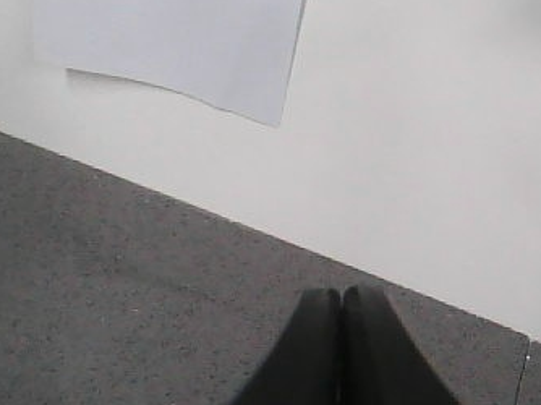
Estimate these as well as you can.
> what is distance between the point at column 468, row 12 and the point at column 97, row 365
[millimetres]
353 millimeters
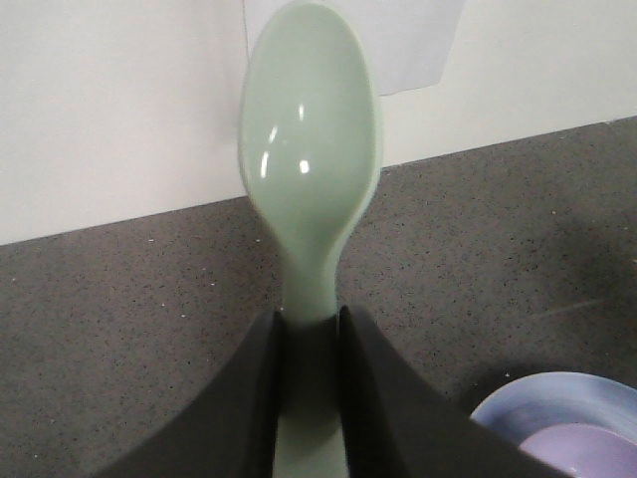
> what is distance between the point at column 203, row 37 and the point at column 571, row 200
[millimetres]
429 millimeters
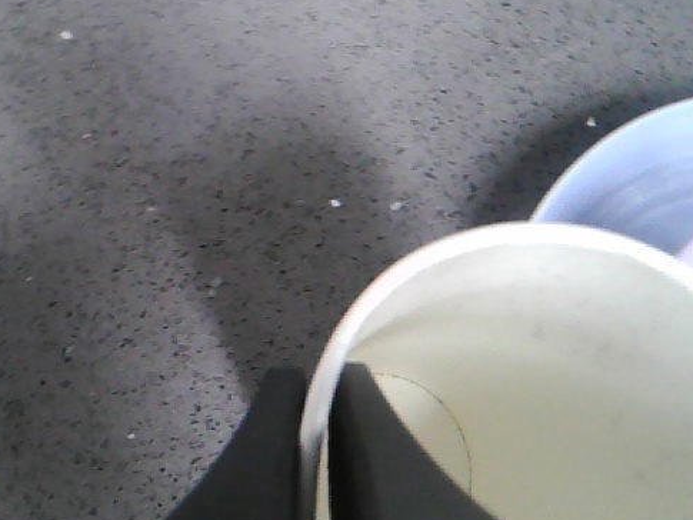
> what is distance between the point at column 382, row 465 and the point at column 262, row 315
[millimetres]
168 millimeters
